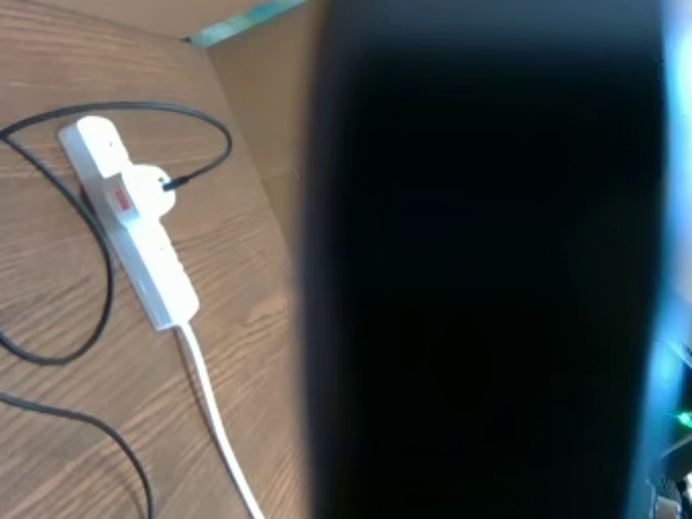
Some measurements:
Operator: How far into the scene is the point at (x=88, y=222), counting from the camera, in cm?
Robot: 61.4 cm from the camera.
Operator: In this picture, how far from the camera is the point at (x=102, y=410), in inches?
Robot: I'd estimate 21.3 in.
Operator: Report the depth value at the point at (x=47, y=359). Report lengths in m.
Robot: Its depth is about 0.507 m.
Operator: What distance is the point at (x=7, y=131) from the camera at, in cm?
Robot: The camera is 56.2 cm from the point at (x=7, y=131).
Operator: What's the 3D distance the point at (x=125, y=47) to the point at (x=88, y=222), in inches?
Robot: approx 11.2 in
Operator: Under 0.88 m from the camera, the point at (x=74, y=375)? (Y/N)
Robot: Y
